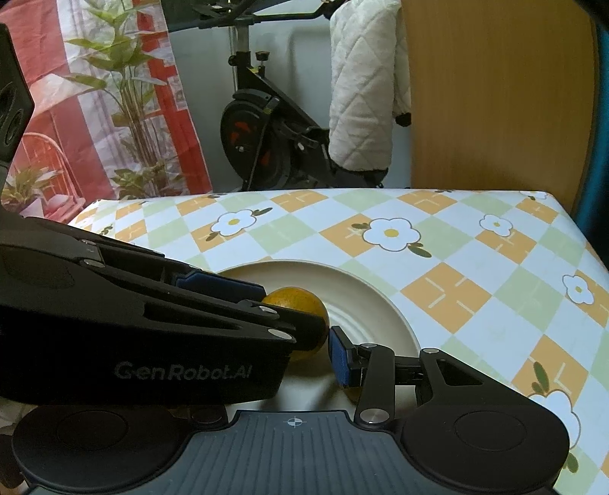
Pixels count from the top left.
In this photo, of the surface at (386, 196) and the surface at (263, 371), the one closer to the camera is the surface at (263, 371).
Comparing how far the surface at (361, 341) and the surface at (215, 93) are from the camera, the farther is the surface at (215, 93).
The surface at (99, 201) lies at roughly 528 mm from the camera.
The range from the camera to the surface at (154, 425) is 50 mm.
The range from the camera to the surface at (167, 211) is 393 mm.
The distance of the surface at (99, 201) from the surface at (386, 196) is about 595 mm.
